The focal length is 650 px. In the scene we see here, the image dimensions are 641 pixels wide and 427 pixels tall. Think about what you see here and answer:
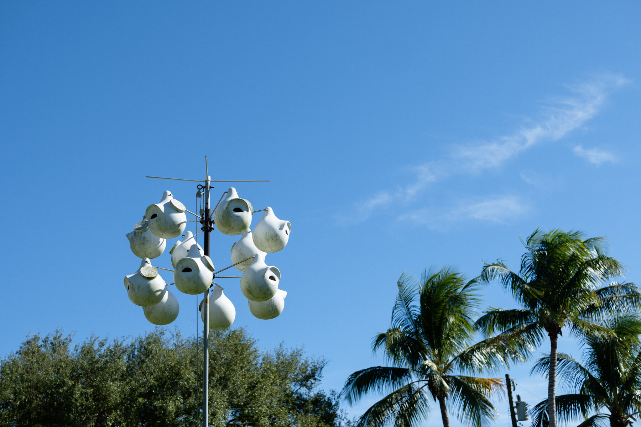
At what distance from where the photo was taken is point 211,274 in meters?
6.74

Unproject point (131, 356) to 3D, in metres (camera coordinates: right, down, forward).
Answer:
(-6.59, 4.98, 22.84)

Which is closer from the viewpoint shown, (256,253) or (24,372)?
(256,253)

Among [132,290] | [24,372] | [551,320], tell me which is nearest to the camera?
[132,290]

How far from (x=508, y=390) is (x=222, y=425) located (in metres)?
8.52

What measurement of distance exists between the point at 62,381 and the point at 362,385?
32.1ft

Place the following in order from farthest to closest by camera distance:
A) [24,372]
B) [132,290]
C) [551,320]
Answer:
[24,372]
[551,320]
[132,290]

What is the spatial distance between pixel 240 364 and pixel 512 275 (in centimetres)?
938

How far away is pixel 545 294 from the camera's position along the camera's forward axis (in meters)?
19.1

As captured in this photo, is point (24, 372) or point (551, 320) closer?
point (551, 320)

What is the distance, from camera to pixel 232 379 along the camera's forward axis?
21.3m

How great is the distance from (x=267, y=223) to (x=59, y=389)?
653 inches

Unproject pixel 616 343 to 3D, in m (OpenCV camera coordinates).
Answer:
(8.87, 3.91, 19.59)

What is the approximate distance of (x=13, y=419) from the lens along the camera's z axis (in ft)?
68.5

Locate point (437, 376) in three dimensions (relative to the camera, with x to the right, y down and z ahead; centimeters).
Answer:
(323, 451, 1809)

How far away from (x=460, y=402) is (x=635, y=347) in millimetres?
6750

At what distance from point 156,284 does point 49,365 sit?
17.5 m

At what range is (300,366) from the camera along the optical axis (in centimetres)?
2508

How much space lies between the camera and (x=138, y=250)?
7.38 metres

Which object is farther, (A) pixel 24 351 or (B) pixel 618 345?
(A) pixel 24 351

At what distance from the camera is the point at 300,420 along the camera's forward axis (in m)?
21.9

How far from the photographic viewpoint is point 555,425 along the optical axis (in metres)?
18.0

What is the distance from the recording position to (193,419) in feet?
66.8
